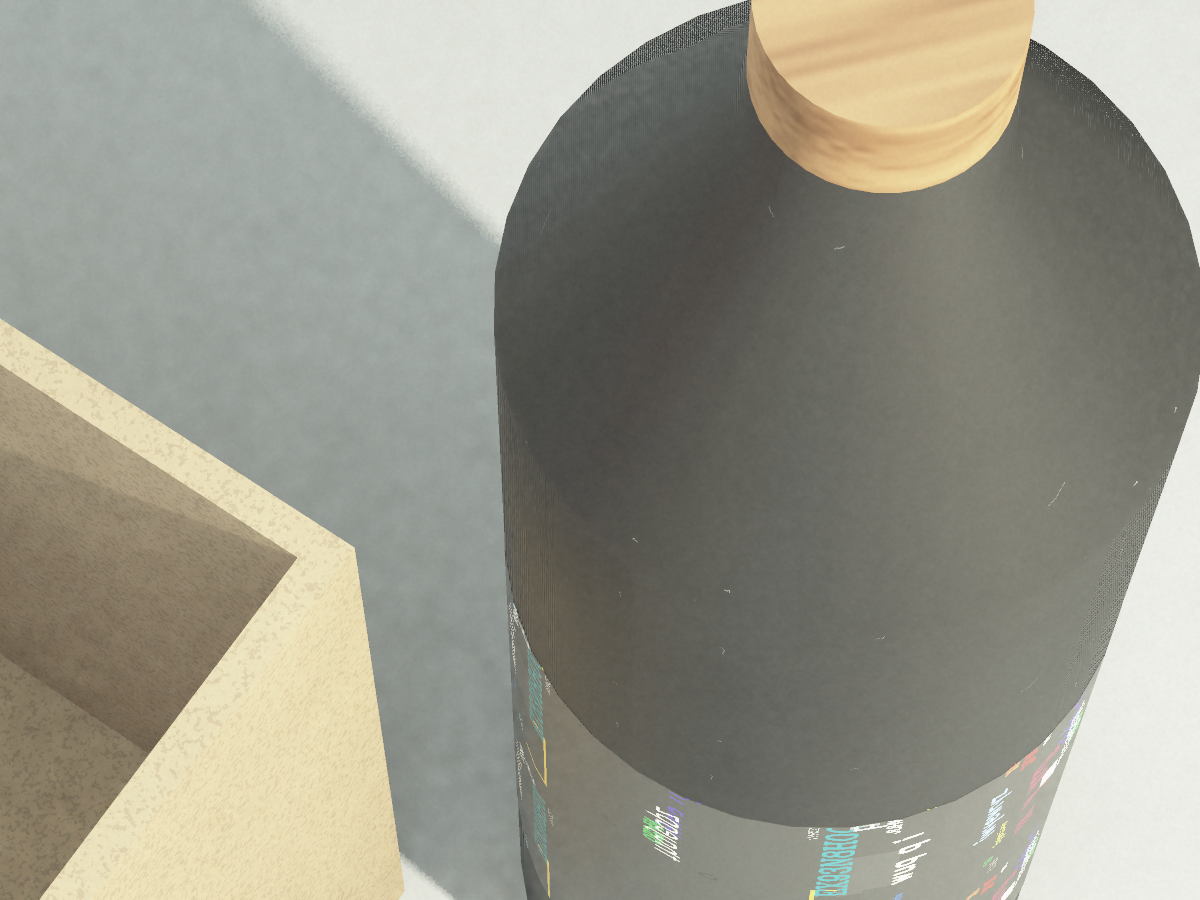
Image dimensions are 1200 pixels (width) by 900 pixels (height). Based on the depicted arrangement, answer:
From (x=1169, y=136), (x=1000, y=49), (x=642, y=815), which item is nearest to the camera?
(x=1000, y=49)

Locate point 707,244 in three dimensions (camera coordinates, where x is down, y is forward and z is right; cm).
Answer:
(-2.3, 46.6, 1.2)

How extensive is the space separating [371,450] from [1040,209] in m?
0.30

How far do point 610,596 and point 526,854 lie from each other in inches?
7.31

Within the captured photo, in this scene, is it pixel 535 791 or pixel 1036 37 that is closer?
pixel 535 791

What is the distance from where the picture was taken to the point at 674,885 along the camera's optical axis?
0.61 m

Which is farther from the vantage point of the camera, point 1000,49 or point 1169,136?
point 1169,136

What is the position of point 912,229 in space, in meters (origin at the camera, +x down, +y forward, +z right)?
(-0.024, 0.452, 0.034)

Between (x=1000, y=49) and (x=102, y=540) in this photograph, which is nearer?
(x=1000, y=49)

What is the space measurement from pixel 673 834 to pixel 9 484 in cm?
12.0

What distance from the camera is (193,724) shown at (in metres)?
0.55

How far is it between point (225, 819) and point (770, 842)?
0.08 m

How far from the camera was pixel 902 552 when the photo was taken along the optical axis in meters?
0.48

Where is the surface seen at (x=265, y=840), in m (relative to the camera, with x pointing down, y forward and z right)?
(0.058, 0.611, -0.050)

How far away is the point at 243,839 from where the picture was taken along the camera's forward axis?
59.9 cm

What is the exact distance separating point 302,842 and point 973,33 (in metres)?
0.24

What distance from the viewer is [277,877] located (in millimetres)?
631

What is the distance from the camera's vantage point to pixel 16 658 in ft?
2.39

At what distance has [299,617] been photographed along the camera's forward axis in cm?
55.9

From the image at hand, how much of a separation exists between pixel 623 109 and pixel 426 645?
0.26m

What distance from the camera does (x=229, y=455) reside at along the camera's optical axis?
0.75 meters

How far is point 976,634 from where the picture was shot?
19.63 inches

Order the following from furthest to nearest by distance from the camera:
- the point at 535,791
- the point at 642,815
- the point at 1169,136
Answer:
the point at 1169,136 > the point at 535,791 > the point at 642,815
